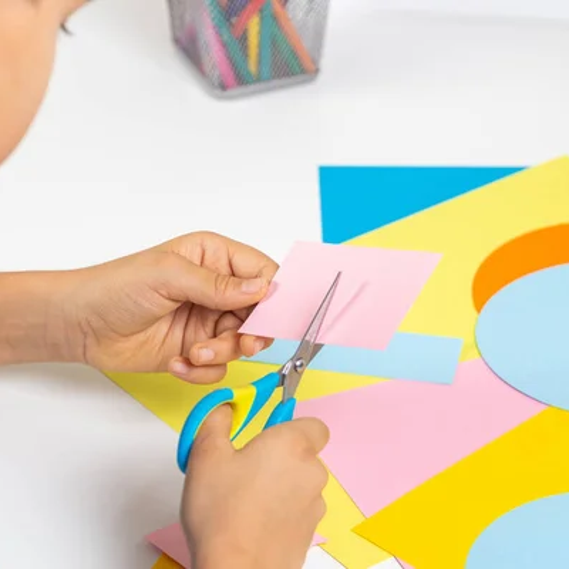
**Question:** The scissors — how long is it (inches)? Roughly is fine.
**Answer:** 5

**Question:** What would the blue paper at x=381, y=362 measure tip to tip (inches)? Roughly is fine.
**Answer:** 5

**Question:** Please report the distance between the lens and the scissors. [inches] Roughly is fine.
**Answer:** 37

